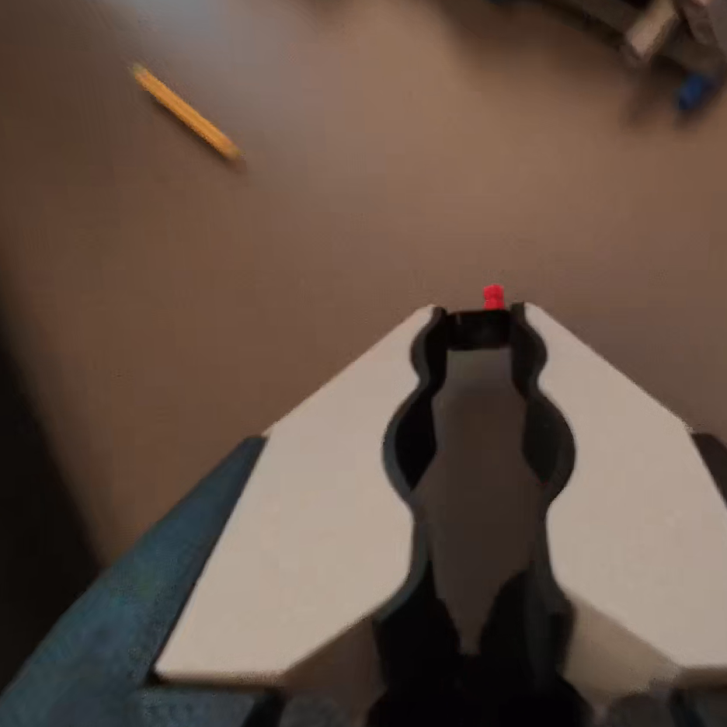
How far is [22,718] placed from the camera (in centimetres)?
6.7

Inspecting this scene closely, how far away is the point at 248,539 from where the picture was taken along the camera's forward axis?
8.2 cm

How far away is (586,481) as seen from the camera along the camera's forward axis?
0.268 feet

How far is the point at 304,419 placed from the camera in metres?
0.102

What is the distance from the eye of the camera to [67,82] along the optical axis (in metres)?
0.224

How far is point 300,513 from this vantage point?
8.4 cm

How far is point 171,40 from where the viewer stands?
21.7 centimetres

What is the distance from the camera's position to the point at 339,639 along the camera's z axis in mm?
67

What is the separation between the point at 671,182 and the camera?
157 millimetres
